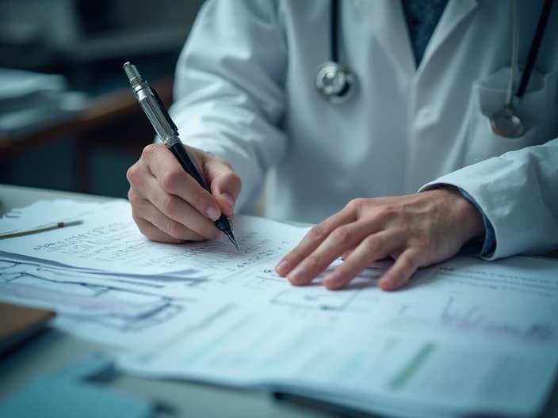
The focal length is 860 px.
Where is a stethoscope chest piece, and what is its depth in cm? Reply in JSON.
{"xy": [335, 81], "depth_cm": 78.5}
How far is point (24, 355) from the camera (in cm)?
47.6
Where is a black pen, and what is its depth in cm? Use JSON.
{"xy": [169, 134], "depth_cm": 61.6}
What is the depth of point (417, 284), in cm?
54.0
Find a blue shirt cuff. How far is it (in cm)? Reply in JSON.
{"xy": [487, 231], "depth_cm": 58.3}
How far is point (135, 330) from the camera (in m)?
0.490
